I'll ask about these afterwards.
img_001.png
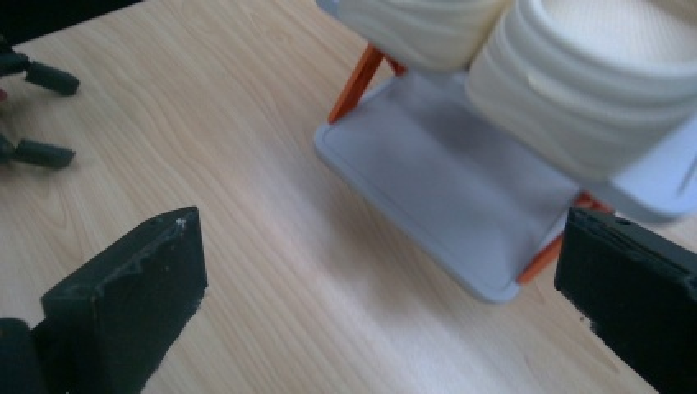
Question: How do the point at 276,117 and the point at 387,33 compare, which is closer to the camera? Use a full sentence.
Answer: Between the point at 276,117 and the point at 387,33, the one closer to the camera is the point at 387,33.

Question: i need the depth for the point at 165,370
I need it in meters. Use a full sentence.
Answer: The picture puts the point at 165,370 at a depth of 0.269 m.

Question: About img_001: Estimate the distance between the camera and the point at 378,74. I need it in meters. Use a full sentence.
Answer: The range from the camera to the point at 378,74 is 0.426 m.

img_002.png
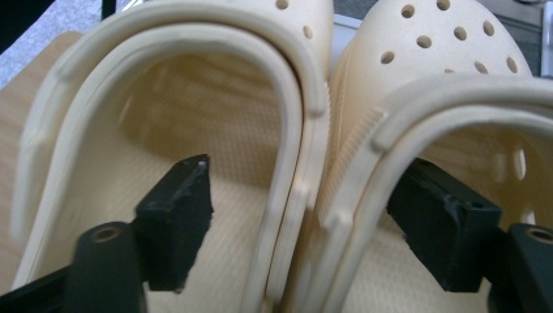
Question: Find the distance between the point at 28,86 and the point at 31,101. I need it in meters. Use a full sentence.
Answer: distance from the point at 28,86 to the point at 31,101 is roughly 0.025 m

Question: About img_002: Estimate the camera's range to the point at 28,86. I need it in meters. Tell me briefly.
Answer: The point at 28,86 sits 0.381 m from the camera.

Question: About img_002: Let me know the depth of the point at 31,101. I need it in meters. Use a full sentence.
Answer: In camera coordinates, the point at 31,101 has a depth of 0.373 m.

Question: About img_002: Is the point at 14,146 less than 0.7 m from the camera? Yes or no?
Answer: Yes.

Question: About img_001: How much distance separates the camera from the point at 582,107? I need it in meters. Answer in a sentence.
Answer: The distance from the camera to the point at 582,107 comes out to 0.169 m.

